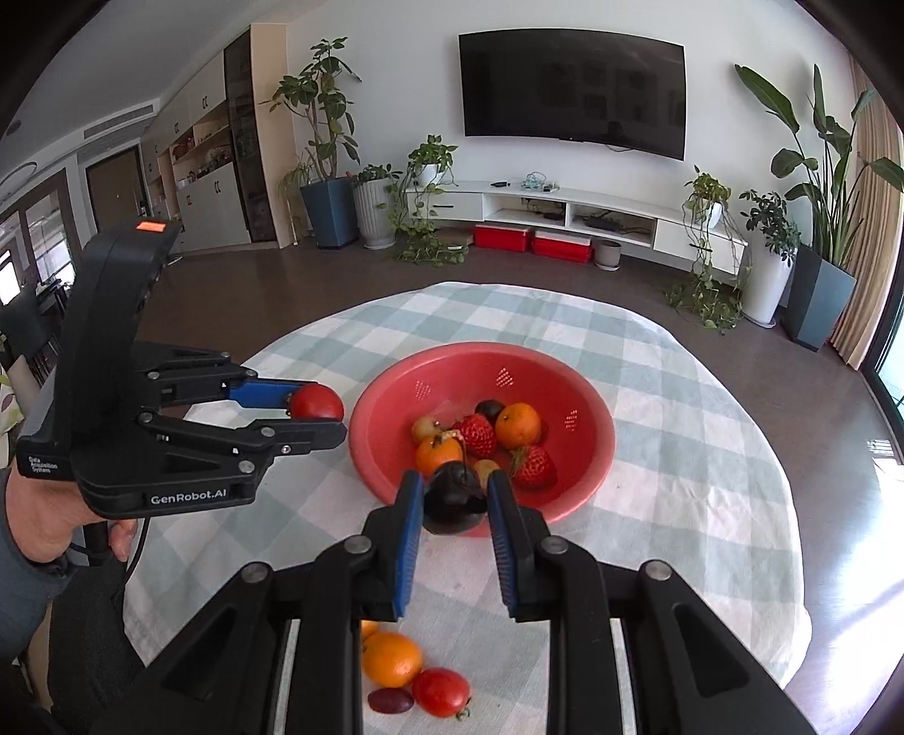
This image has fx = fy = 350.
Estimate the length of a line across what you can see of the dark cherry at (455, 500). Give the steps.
Real span: about 2.8 cm
Edge pixels: (455, 461), (455, 534)
Apparent span = 534 - 461 = 73 px
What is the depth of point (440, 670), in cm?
15.0
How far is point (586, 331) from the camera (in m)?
0.439
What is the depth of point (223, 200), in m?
2.597
